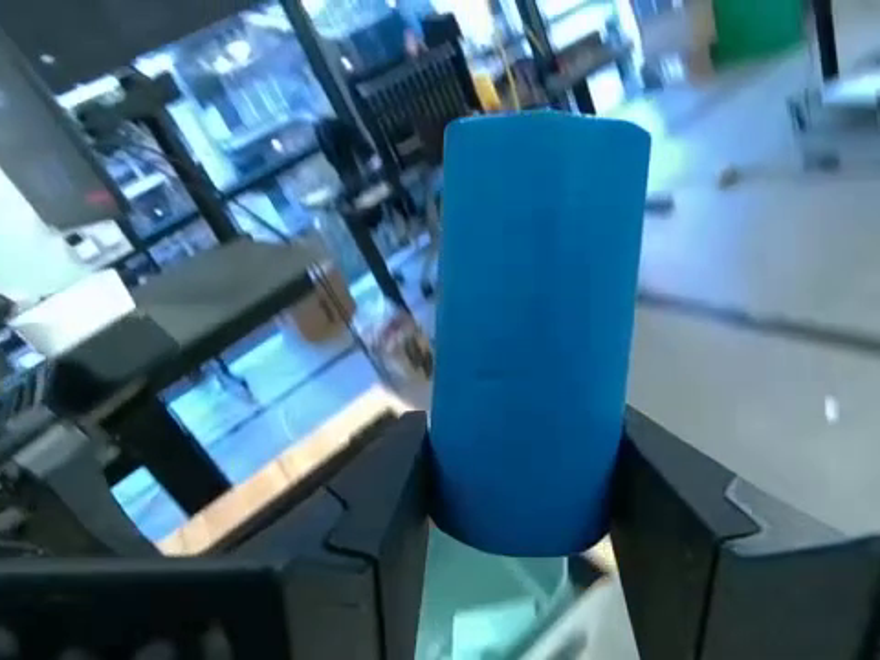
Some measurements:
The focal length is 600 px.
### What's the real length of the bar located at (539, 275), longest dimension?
About 63 mm

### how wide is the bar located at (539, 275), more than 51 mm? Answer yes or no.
No

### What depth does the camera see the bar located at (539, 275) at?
About 80 mm

